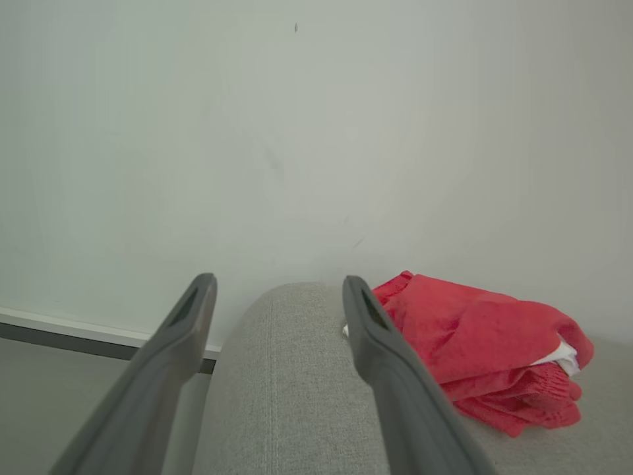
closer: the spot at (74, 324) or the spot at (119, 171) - The spot at (119, 171)
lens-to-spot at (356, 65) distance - 42.0 centimeters
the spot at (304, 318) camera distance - 32.2 centimeters
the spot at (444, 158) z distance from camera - 48.9 centimeters
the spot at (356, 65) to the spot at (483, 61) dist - 16.5 centimeters
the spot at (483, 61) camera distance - 43.9 centimeters
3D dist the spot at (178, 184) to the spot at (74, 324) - 33.5 centimeters
